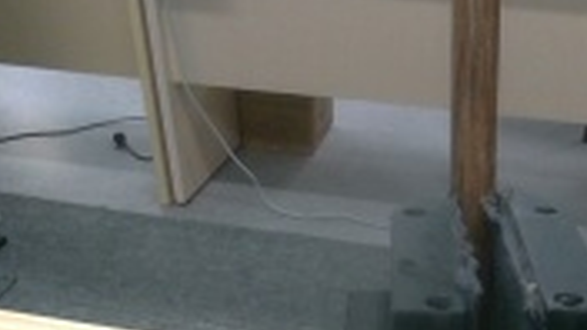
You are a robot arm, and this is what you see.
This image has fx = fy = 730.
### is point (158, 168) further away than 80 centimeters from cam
Yes.

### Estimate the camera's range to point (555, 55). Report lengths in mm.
About 1412 millimeters.

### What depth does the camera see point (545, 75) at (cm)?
About 144.1 centimeters.

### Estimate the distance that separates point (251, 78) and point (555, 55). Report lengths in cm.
About 66.9 centimeters.

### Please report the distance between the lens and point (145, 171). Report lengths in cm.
About 207.8 centimeters.

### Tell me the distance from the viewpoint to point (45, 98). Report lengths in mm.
About 2578 millimeters.

